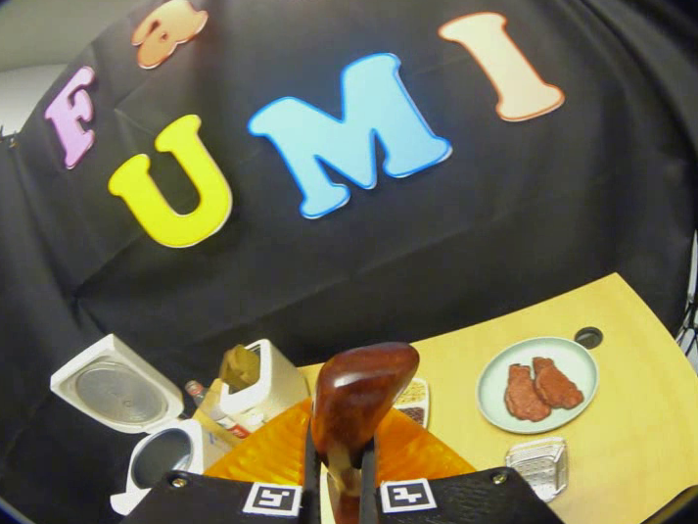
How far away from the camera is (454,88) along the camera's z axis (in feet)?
1.673

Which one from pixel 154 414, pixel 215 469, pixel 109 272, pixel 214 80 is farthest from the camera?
pixel 109 272

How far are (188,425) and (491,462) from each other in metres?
0.536

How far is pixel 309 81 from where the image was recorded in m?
0.541

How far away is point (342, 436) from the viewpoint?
82mm

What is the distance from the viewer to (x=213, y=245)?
718 mm

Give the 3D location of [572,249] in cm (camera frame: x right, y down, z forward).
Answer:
(51.2, -3.5, 58.9)

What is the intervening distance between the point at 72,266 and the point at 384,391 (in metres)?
1.114

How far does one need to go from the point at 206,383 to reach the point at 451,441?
2.725ft

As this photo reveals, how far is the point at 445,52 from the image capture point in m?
0.474

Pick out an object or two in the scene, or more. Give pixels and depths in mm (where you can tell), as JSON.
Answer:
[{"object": "spoon", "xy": [358, 398], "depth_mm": 77}, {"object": "rice cooker", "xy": [143, 427], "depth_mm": 468}, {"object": "divided dish", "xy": [414, 401], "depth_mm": 505}, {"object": "table", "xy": [637, 437]}, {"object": "small clear tray", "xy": [537, 466]}]

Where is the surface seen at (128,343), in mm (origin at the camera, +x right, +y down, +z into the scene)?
(-725, 303, 821)

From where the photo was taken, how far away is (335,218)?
2.210ft

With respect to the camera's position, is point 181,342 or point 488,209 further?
point 181,342

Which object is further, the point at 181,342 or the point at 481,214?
the point at 181,342

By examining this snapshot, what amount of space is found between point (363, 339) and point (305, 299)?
189mm

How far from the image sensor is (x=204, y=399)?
1.666 feet

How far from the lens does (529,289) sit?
0.657m
